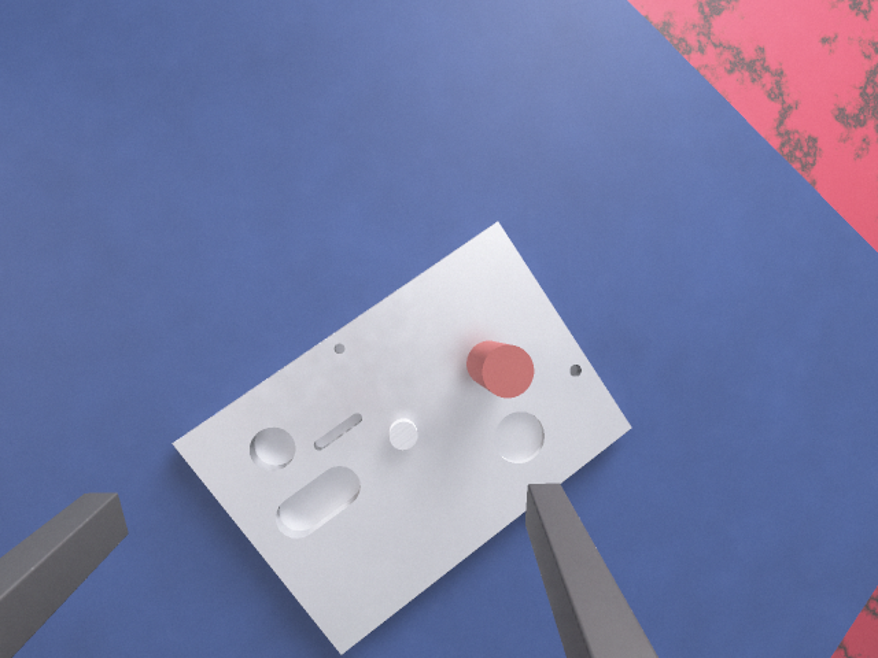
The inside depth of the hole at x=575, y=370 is 0.2 inches.
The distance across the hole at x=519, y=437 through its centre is 1.2 inches.
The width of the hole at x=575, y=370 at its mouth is 0.3 inches.
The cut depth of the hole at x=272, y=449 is 0.3 inches.
